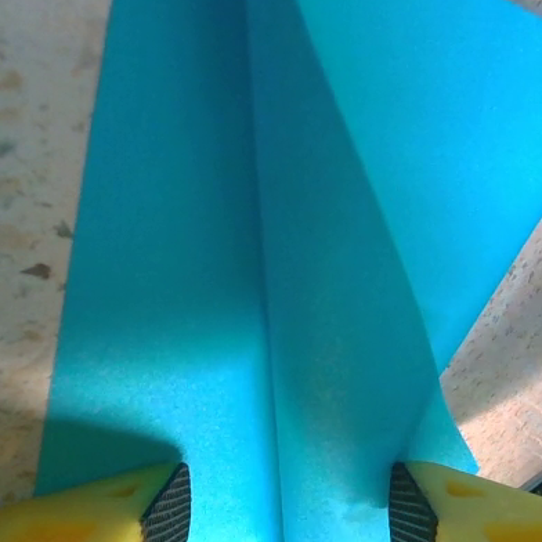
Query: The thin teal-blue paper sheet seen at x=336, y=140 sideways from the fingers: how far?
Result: Maybe 6 mm right.
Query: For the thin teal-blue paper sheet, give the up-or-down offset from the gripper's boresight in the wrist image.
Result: Estimate: 58 mm up.
